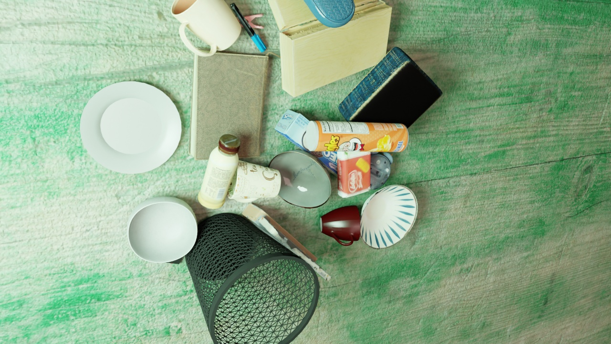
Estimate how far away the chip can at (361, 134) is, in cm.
92.5
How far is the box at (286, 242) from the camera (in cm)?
97.6
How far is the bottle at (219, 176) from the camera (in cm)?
86.4
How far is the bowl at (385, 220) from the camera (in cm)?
112.3
